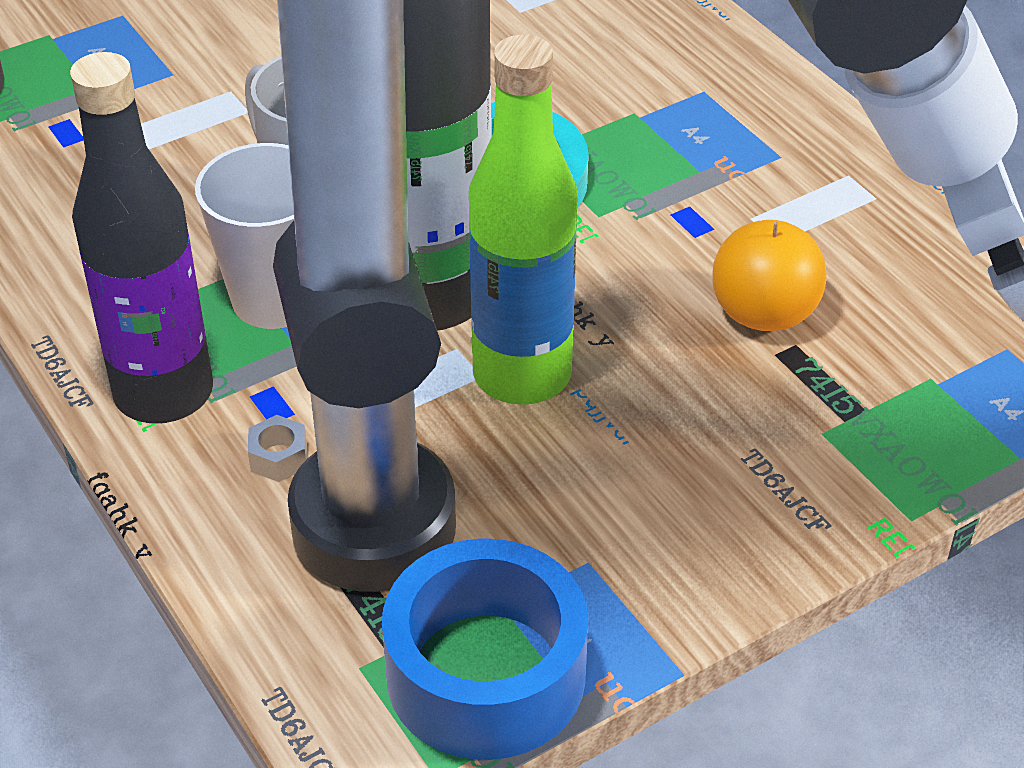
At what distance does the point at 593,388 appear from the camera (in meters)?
1.095

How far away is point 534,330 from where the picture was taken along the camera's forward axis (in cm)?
104.3

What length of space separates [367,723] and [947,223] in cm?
52.7

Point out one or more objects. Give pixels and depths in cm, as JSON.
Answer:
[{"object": "bottle", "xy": [136, 254], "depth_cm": 98.2}]

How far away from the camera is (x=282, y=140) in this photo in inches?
43.69

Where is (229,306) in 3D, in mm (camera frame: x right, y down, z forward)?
(-176, -48, 1145)

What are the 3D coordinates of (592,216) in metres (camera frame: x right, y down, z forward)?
(0.053, -0.110, 1.205)

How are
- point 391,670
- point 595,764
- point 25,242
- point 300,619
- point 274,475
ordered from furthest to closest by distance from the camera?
1. point 595,764
2. point 25,242
3. point 274,475
4. point 300,619
5. point 391,670

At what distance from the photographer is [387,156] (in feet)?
2.648

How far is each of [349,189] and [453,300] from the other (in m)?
0.311

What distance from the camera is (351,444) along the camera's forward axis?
3.048ft

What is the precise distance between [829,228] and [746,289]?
134 mm

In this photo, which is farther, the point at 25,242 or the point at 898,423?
the point at 25,242

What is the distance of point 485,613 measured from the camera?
0.976 metres

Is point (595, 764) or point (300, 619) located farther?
point (595, 764)

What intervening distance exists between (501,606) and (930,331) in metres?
0.342

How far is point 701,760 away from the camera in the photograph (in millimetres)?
1614

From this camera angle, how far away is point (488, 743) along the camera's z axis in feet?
2.967
